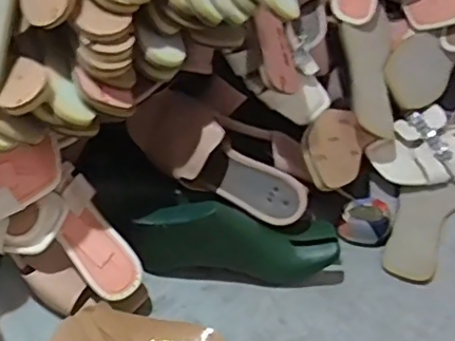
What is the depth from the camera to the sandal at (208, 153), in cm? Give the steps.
Opposite edges: (142, 103), (291, 225)
Physical size across the line of sight ≈ 22.5 cm
Size in pixels = √((291 - 142)² + (225 - 103)²) = 193 px
Focal length ≈ 620 px
Depth = focal length · physical size / size in pixels = 620 · 22.5 / 193 = 72.3 cm
